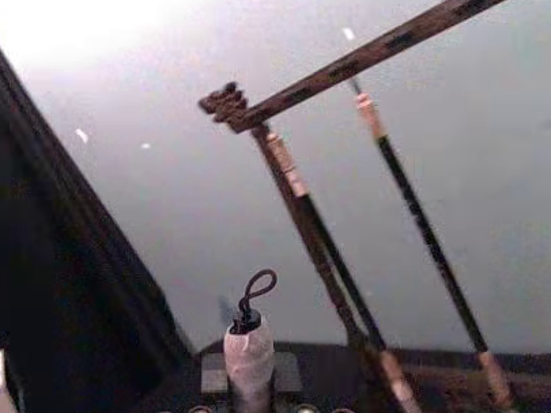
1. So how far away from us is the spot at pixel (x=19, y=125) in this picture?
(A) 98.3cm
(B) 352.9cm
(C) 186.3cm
A
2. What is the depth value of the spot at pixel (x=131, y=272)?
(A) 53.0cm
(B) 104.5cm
B
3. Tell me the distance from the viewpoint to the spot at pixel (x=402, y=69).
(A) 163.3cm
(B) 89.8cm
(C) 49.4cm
C
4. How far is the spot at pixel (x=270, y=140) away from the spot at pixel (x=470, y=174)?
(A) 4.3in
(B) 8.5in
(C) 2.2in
B
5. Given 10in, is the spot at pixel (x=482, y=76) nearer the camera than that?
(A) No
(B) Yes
A
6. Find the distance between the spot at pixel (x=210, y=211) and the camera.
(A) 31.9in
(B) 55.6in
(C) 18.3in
A
